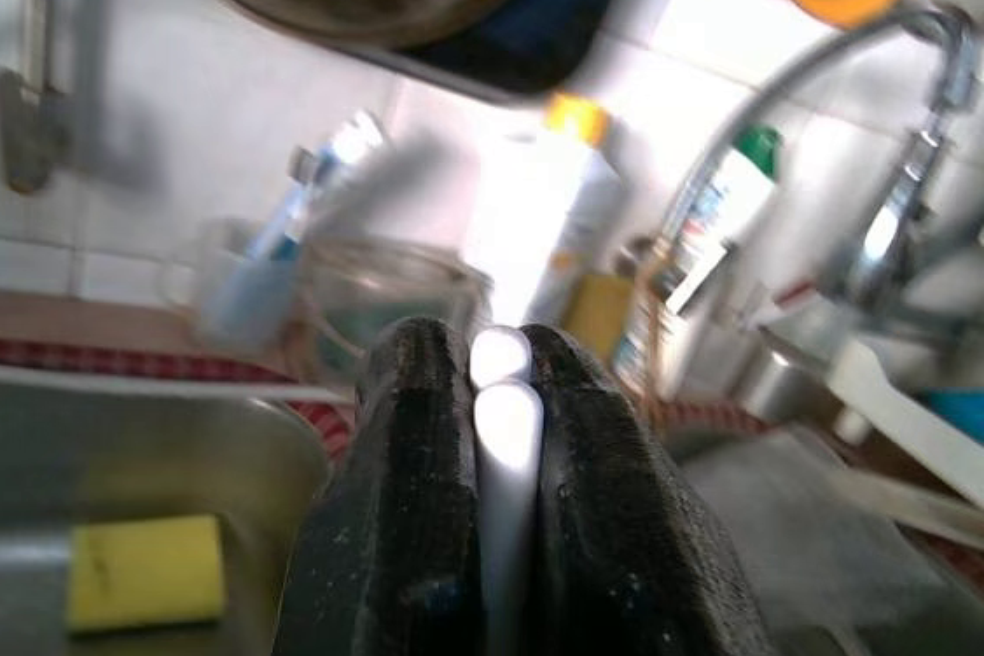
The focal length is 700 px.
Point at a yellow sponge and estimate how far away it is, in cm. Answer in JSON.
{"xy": [138, 572], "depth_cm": 45.0}
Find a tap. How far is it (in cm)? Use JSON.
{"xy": [869, 272], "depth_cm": 44.3}
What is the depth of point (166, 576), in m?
0.455
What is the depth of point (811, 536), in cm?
55.2
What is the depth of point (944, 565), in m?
0.548
